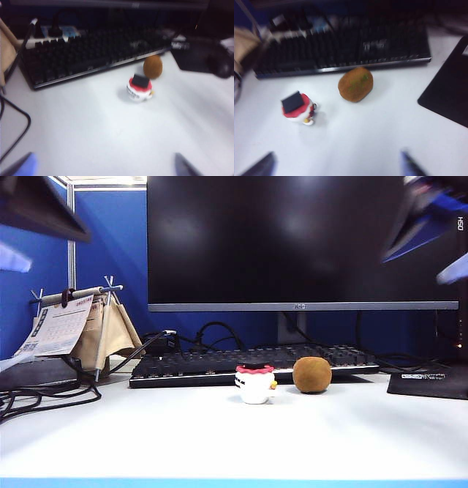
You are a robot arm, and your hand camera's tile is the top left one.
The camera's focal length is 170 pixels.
Where's the doll at (139,88) relative to the claw, left or right? Format: JSON
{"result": "right"}
What forward advance puts the fingertips level with the doll at (139,88) in inches? Format: JSON
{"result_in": 9.3}
